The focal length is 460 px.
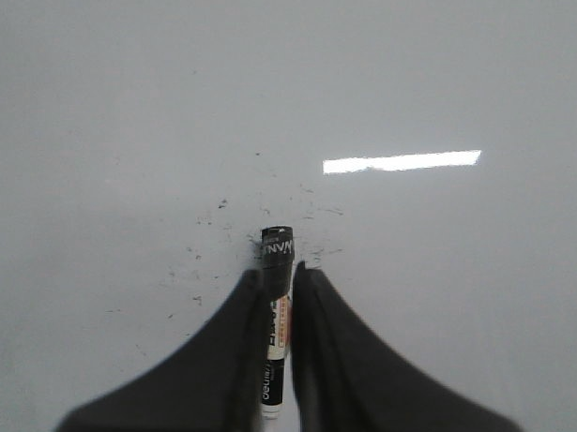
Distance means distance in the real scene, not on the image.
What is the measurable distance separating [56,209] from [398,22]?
0.872ft

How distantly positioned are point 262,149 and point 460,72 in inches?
5.63

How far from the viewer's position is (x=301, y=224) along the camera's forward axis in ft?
1.032

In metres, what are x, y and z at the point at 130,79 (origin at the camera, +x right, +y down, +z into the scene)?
(-0.108, -0.094, 0.313)

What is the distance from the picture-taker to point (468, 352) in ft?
1.045

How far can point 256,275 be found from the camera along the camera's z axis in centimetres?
11.7

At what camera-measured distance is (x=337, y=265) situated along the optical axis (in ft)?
1.038

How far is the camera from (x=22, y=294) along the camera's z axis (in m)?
0.322

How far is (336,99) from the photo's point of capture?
31.0cm

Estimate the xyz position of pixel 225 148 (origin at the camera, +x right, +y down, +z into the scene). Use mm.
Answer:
(-43, -46, 313)

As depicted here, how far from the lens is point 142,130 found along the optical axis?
31.4cm

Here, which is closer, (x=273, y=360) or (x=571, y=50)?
(x=273, y=360)

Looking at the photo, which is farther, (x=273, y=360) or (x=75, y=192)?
(x=75, y=192)

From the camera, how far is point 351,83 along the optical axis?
12.20 inches

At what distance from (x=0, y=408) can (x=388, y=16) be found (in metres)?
0.386

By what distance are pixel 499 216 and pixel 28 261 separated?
32.3 centimetres

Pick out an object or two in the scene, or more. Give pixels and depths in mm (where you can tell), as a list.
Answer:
- black marker (278, 275)
- whiteboard (125, 106): 314 mm

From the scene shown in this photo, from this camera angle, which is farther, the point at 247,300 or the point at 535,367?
the point at 535,367
